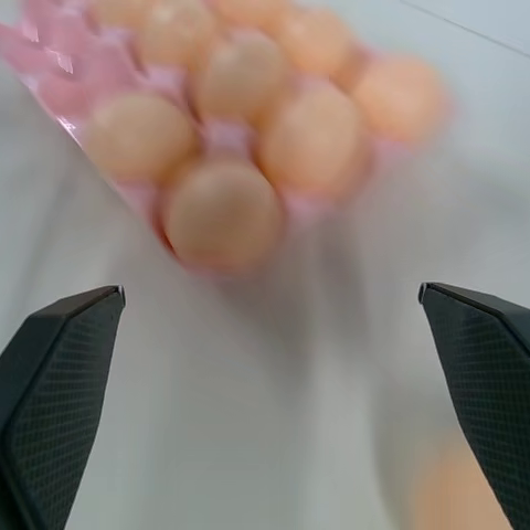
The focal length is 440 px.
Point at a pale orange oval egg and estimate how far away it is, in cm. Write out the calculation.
Position in the image: (222, 210)
Edges: (161, 215), (283, 215)
Size in the image = 283 - 161 = 122 px
Real size ≈ 4.4 cm
Depth = focal length × real size / size in the image = 440 × 4.4 / 122 = 15.9 cm
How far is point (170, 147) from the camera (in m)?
0.167
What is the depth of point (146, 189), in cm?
16.7
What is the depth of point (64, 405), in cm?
6.8
